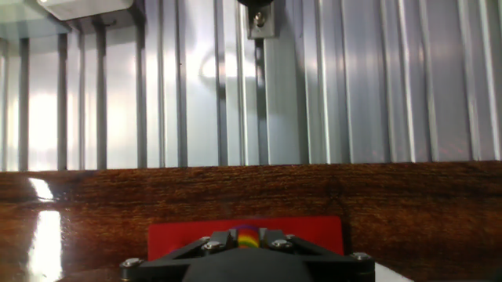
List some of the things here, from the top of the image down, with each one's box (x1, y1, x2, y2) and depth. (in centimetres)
1. metal bracket: [246, 2, 275, 39], 33.7 cm
2. red box: [148, 216, 344, 261], 32.0 cm

